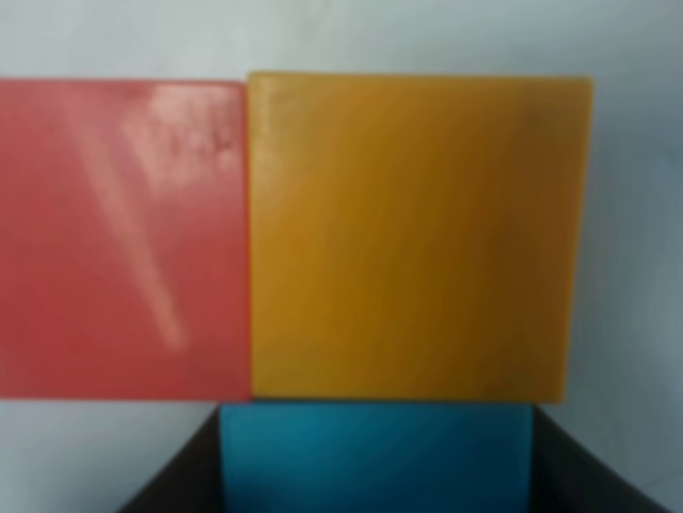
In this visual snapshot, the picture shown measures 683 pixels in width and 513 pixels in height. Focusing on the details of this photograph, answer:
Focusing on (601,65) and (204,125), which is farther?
(601,65)

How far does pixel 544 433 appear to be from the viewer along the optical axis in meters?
0.10

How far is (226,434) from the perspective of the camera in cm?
9.1

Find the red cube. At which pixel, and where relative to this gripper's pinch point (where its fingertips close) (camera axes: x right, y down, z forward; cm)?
[123, 241], offset (-3.1, -3.2, -3.6)

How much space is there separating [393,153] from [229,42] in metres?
0.05

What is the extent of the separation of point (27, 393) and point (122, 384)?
0.01m

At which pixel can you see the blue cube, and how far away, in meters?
(374, 454), 0.091 meters

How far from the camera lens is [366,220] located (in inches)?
3.22

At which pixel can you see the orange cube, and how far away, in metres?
(411, 236), 0.082 metres

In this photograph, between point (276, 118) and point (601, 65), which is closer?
point (276, 118)

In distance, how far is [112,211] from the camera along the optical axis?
0.08 meters

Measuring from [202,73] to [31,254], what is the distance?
0.147 feet

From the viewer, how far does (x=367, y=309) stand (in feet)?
0.28

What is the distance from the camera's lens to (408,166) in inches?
3.17

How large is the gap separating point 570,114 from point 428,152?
0.02 metres

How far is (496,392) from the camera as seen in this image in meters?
0.09

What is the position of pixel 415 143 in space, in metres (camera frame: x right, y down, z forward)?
(0.009, -0.014, 0.080)

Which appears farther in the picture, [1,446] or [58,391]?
[1,446]

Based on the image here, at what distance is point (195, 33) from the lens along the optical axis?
111 millimetres

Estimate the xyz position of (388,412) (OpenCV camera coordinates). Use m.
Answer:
(0.006, 0.021, 0.089)
